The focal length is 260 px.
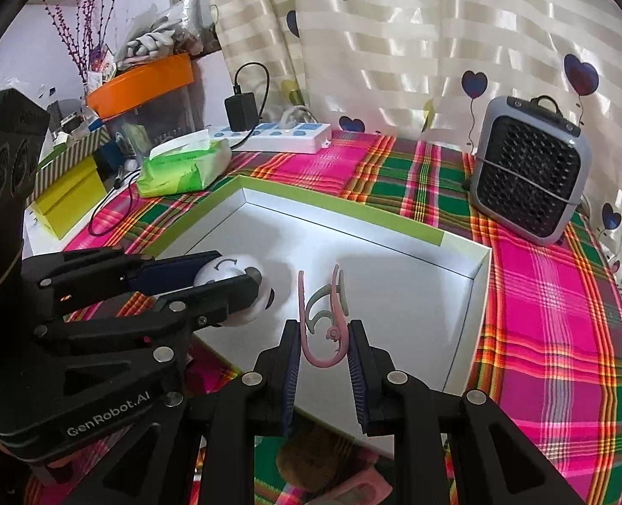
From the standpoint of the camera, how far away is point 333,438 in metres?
0.113

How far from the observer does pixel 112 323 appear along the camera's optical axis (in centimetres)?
7.2

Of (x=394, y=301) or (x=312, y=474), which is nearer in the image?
(x=312, y=474)

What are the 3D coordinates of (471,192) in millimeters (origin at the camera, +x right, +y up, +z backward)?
(171, 66, -239)

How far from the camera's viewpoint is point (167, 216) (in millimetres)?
288

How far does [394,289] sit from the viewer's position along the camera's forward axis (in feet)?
0.591

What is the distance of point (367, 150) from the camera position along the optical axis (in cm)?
36.4

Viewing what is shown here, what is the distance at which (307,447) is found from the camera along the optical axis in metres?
0.101

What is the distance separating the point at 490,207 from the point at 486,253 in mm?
95

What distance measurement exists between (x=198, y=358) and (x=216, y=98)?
0.564 meters

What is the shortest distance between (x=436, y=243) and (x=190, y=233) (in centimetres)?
21.1

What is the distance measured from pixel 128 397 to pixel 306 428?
100mm

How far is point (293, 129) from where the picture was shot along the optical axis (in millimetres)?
384

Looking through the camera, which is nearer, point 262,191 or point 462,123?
point 262,191

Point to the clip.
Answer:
(322, 318)

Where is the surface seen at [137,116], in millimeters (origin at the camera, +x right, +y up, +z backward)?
(-352, 276, -390)

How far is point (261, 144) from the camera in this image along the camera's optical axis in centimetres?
38.6

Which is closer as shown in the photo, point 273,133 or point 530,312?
point 530,312
